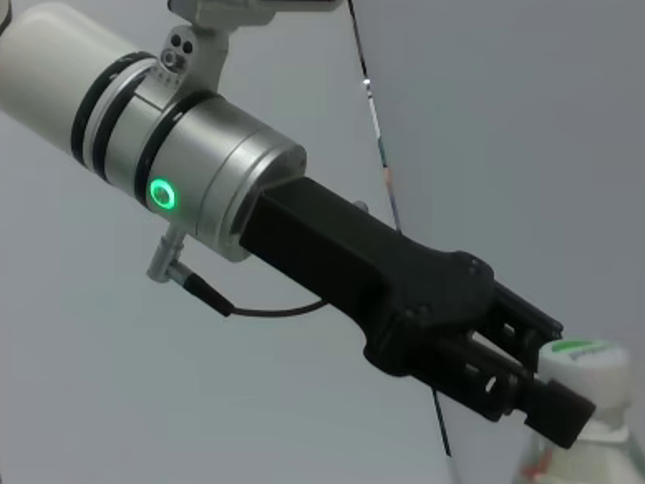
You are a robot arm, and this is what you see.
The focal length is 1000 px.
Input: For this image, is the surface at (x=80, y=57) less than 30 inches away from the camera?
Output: yes
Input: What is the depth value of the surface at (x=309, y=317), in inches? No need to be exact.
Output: 37 inches
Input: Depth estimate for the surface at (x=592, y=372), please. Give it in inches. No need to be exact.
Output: 16 inches
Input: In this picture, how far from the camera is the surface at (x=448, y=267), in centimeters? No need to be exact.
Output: 43 centimeters
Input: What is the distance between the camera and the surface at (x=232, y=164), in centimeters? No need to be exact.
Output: 43 centimeters
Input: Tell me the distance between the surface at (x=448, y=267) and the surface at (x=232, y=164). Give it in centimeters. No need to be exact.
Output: 10 centimeters
